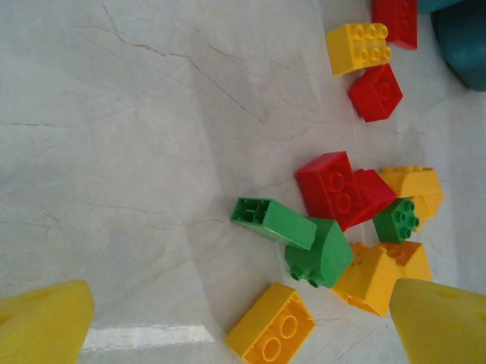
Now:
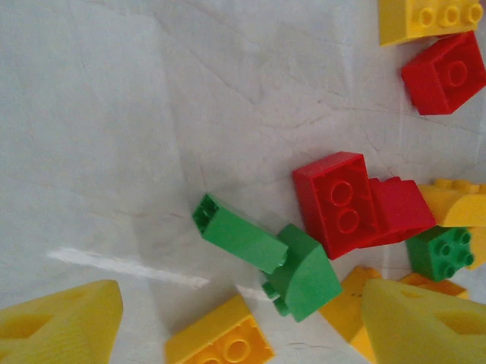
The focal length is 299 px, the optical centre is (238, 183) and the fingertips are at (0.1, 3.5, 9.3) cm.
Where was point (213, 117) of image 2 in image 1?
[235, 135]
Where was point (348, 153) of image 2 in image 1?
[332, 153]
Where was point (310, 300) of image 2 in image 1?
[336, 267]
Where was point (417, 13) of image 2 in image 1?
[357, 52]
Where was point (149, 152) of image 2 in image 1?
[193, 168]
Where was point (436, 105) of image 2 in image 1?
[378, 113]
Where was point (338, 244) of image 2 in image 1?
[341, 222]
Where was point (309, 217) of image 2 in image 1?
[316, 205]
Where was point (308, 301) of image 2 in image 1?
[335, 268]
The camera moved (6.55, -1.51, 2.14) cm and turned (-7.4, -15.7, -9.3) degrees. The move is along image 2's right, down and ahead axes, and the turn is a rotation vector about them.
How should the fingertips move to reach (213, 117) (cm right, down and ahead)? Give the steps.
In image 1: (235, 135)
Lens distortion: small
With the camera's turn undone = (235, 135) rotated by (7.4, 15.7, 9.3) degrees = (332, 99)
Disparity in x = 332 - 213 = 119 px
Pixels from centre = 332 - 238 = 94 px
Depth = (focal length * move right - pixels from centre * move ahead) / disparity = (299 * 6.55 - 94 * 2.14) / 119 = (1958.45 - 201.16) / 119 = 1757.29 / 119 = 14.8 cm
Right of the camera = (x - centre x) * depth / focal length = (213 - 238) * 14.8 / 299 = -1.2 cm
Down from the camera = (y - centre y) * depth / focal length = (117 - 183) * 14.8 / 299 = -3.3 cm
Offset = (right, down, depth) - fingertips = (-1.2, -3.3, 14.8) - (0.1, 3.5, 9.3) = (-1.3, -6.8, 5.5) cm
Between the fingers? no
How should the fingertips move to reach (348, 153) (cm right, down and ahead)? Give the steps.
In image 1: (332, 153)
Lens distortion: small
With the camera's turn undone = (332, 153) rotated by (7.4, 15.7, 9.3) degrees = (444, 132)
Disparity in x = 444 - 348 = 96 px
Pixels from centre = 444 - 238 = 206 px
Depth = (focal length * move right - pixels from centre * move ahead) / disparity = (299 * 6.55 - 206 * 2.14) / 96 = (1958.45 - 440.84) / 96 = 1517.61 / 96 = 15.8 cm
Right of the camera = (x - centre x) * depth / focal length = (348 - 238) * 15.8 / 299 = 5.8 cm
Down from the camera = (y - centre y) * depth / focal length = (153 - 183) * 15.8 / 299 = -1.6 cm
Offset = (right, down, depth) - fingertips = (5.8, -1.6, 15.8) - (0.1, 3.5, 9.3) = (5.7, -5.1, 6.5) cm
Between the fingers? no
